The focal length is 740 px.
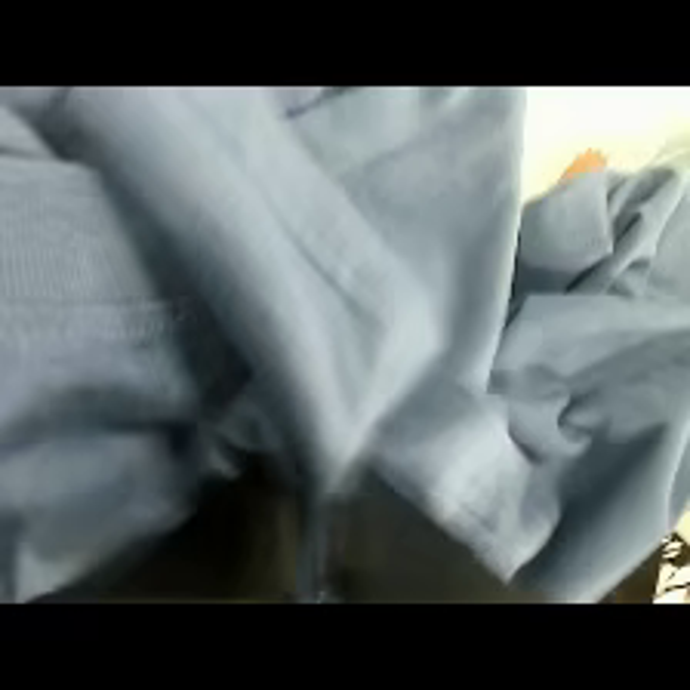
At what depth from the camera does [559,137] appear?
265 mm

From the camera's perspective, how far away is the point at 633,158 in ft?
1.01

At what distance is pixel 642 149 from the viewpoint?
31.0cm

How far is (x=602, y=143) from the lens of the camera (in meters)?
0.29

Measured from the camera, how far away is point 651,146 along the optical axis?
1.028 feet
